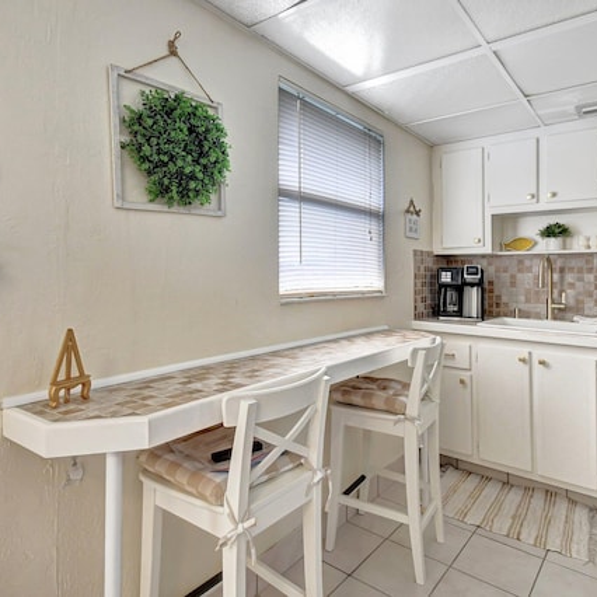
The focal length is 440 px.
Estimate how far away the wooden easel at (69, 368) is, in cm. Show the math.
Opposite edges: (69, 327), (57, 407)
Actual size ≈ 22.2 cm
Size in pixels = √((69 − 57)² + (407 − 327)²) = 81 px
Depth = focal length × actual size / size in pixels = 440 × 22.2 / 81 = 120.6 cm
